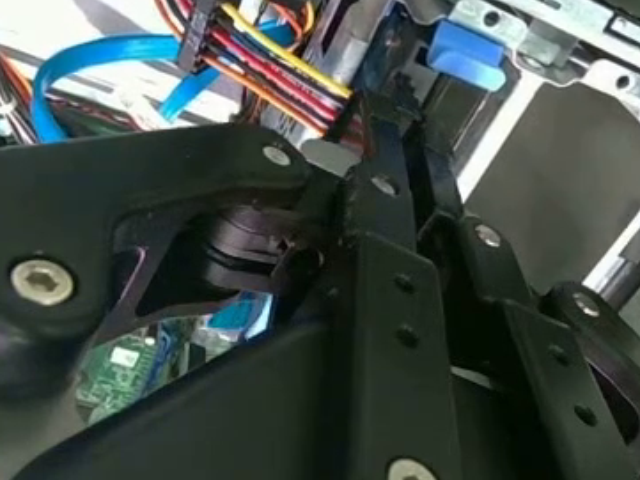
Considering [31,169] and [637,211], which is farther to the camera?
[637,211]

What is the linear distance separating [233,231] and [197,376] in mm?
36

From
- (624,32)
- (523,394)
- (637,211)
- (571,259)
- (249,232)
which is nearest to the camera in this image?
(523,394)

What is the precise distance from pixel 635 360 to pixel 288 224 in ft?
0.189

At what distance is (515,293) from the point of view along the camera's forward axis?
112 millimetres

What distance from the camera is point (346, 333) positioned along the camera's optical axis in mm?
81

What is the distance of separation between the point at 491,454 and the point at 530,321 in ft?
0.075

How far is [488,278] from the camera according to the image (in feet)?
0.368

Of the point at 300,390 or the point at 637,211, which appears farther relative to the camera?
the point at 637,211

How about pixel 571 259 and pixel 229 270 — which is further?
pixel 571 259

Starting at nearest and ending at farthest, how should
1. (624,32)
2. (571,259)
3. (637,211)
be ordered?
(624,32)
(637,211)
(571,259)

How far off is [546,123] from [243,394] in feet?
0.682

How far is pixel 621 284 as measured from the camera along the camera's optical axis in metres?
0.175

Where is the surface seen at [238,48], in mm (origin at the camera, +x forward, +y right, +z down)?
(153, -18, -42)

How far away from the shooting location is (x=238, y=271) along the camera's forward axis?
0.361ft

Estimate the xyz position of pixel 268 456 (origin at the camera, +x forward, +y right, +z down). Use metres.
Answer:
(0.070, -0.005, 0.021)

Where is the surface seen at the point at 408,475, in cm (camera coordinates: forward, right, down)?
(6.6, 0.8, 2.1)

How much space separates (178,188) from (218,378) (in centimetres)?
2.9

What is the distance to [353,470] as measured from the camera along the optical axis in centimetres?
6.3

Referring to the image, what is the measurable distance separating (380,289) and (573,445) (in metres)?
0.028

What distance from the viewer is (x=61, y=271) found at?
0.073 metres

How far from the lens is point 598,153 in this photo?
0.211 metres

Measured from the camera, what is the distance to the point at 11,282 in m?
0.069
